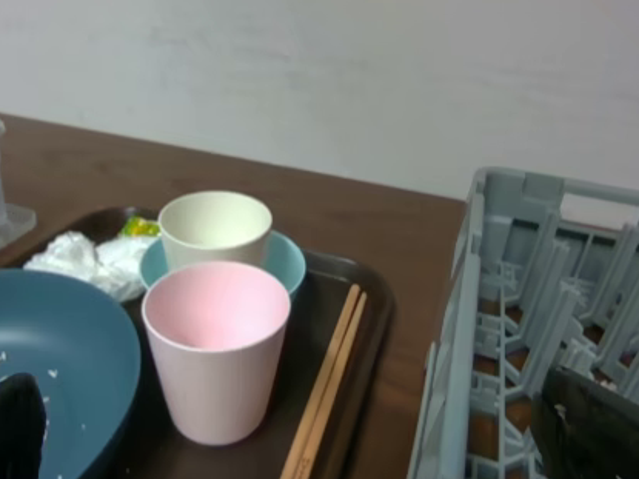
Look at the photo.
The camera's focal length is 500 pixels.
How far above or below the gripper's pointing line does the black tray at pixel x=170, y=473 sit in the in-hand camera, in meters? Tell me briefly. Go 0.157 meters down.
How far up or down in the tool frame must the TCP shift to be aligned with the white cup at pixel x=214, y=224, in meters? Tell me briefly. It's 0.072 meters down.
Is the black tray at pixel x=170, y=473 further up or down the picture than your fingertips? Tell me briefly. The black tray at pixel x=170, y=473 is further down in the picture.
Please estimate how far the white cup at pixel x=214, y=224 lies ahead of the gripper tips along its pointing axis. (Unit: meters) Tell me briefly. 0.256 meters along the approach axis.
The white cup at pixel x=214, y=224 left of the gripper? yes
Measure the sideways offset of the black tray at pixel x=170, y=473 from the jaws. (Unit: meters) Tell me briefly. Just about 0.060 meters to the left.
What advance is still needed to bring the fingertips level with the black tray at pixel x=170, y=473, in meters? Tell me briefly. Close to 0.116 meters.
